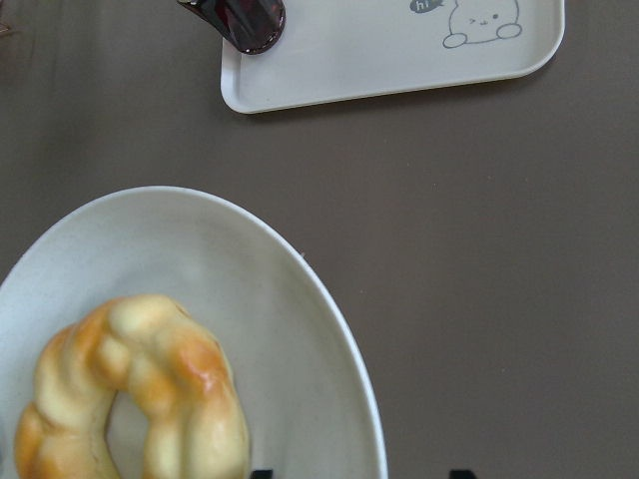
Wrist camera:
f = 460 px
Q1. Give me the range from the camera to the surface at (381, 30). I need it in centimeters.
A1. 41 cm or so.

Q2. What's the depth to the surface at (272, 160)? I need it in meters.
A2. Around 0.45 m.

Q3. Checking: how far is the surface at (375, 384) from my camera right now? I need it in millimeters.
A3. I'd say 385 mm.

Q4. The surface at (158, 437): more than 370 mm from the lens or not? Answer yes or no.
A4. No

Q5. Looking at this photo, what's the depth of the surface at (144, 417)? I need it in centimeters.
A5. The camera is 19 cm from the surface at (144, 417).

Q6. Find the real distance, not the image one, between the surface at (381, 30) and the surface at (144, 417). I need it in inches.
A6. 14 in

